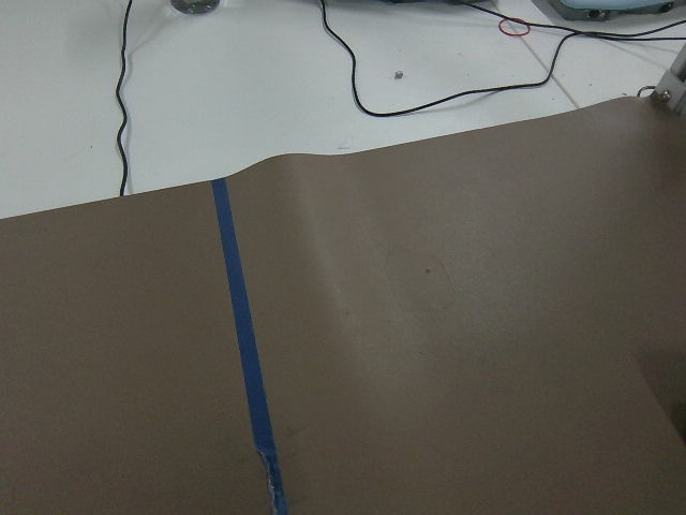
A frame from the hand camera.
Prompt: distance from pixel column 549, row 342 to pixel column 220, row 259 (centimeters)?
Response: Straight line: 21.1 cm.

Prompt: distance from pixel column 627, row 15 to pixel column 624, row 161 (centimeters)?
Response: Straight line: 44.3 cm.

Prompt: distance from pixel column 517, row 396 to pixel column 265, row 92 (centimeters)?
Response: Straight line: 45.2 cm.

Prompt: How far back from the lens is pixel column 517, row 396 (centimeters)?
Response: 27.6 cm from the camera.

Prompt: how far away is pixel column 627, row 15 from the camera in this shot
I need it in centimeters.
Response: Around 68.7 cm.

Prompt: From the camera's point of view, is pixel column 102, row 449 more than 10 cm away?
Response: yes

